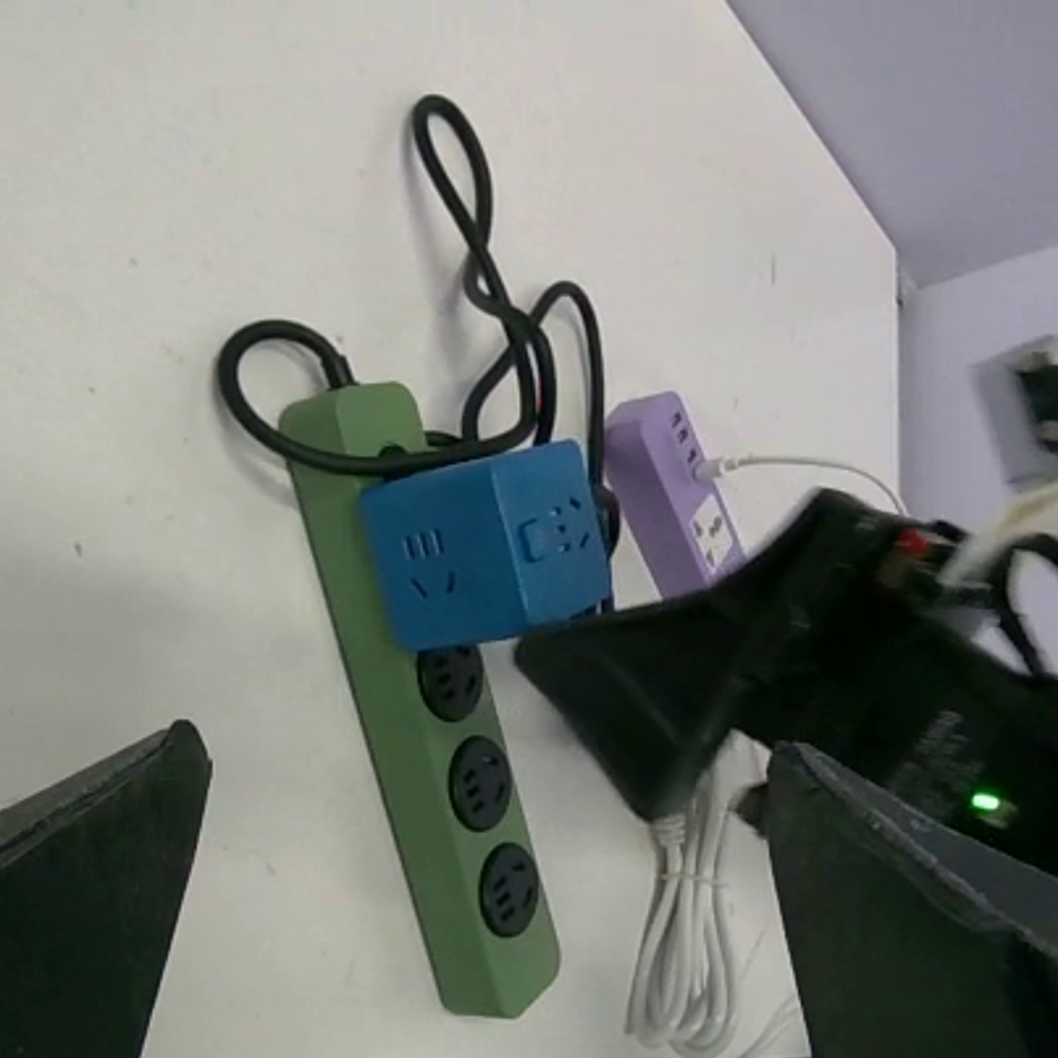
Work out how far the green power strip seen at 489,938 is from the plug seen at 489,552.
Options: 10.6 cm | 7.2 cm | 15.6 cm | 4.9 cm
15.6 cm
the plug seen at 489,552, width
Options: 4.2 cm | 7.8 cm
7.8 cm
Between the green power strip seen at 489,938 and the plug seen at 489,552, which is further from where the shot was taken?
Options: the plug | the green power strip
the green power strip
